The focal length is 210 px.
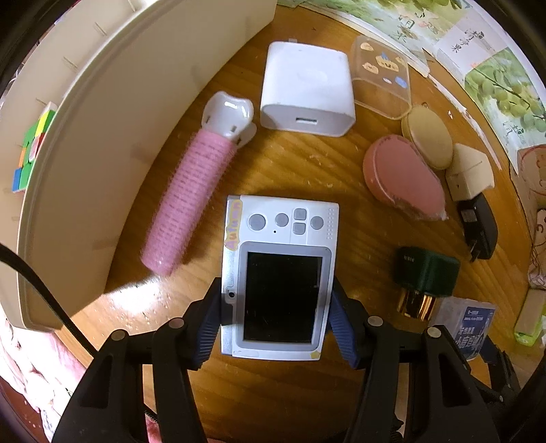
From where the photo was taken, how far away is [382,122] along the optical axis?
127 mm

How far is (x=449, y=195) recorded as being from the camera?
13.1 cm

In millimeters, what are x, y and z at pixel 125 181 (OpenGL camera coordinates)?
(-85, 27, -96)

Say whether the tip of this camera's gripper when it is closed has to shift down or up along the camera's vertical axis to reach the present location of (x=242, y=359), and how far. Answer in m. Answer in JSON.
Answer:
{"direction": "down", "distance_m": 0.058}

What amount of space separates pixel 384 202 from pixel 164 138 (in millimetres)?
149

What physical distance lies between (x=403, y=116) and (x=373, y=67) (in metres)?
0.043

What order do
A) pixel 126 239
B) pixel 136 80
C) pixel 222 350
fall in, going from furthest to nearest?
pixel 126 239 → pixel 222 350 → pixel 136 80

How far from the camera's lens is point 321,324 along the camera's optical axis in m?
0.100

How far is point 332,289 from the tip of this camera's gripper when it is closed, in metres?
0.042

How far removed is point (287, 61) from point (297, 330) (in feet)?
0.494

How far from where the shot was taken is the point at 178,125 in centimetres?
12.0

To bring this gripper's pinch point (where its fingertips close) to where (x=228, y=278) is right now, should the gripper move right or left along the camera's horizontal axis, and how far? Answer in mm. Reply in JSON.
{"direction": "left", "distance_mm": 22}

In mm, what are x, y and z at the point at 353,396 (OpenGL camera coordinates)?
(71, -150, -131)

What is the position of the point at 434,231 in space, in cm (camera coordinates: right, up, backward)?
(12.8, -0.3, -13.1)

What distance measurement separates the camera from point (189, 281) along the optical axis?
0.123 m

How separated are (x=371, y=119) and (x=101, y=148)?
0.166m

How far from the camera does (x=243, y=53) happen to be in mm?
121

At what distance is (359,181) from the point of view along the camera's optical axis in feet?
0.416

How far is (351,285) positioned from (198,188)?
11.0cm

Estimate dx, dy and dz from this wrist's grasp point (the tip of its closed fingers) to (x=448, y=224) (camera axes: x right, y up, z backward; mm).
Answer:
(147, 37, -1)

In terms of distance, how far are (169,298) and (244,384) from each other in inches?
3.39

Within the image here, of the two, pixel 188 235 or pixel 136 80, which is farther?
pixel 188 235

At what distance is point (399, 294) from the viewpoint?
13.0cm

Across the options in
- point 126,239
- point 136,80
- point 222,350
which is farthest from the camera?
point 126,239

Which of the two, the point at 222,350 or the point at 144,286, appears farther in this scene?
the point at 144,286

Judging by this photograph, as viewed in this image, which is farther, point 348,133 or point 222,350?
point 348,133

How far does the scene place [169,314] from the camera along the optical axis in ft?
0.402
